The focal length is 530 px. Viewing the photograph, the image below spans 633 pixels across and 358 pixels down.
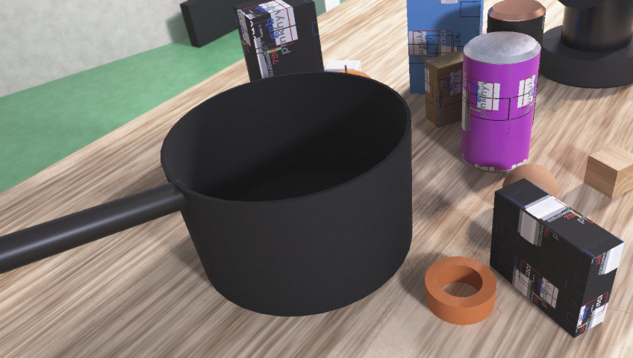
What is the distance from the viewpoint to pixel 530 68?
45.9 centimetres

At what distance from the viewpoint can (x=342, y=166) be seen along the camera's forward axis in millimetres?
548

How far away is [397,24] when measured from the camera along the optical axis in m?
0.89

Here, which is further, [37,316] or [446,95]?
[446,95]

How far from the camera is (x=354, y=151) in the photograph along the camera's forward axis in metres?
0.53

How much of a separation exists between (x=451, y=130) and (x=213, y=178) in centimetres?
27.3

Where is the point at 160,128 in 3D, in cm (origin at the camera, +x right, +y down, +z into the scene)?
(-20.6, -6.7, 69.8)

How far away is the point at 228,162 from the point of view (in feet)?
1.70

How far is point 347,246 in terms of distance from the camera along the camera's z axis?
0.38 meters

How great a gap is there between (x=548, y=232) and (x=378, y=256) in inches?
4.78

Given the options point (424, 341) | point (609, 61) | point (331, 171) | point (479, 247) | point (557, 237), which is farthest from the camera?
point (609, 61)

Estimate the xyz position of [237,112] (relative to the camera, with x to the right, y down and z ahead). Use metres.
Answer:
(-0.076, -0.064, 0.504)

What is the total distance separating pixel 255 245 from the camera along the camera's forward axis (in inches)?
14.46

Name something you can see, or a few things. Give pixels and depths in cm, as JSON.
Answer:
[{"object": "can", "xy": [499, 100], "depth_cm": 47.2}, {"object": "block", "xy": [610, 171], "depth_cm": 45.8}, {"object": "box", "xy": [554, 255], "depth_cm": 34.7}]

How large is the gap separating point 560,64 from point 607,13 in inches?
2.83

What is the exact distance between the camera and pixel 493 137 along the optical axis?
495 mm

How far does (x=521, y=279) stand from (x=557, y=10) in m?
0.61

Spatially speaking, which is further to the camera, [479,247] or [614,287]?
[479,247]
